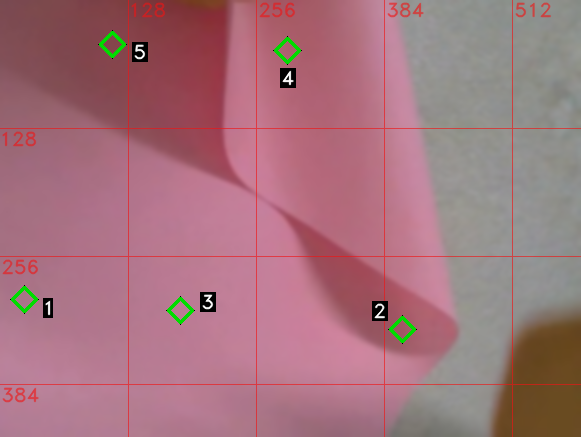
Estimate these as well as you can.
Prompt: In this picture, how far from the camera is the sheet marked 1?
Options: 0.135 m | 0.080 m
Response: 0.080 m

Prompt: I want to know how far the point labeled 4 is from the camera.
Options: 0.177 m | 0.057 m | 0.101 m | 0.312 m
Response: 0.101 m

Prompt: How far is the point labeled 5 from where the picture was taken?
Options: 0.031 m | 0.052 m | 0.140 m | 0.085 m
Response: 0.085 m

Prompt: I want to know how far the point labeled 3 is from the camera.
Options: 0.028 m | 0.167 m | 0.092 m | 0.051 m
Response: 0.092 m

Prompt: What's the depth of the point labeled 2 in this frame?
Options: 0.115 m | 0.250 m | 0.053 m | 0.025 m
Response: 0.115 m

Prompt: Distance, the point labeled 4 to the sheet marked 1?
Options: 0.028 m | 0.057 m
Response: 0.057 m

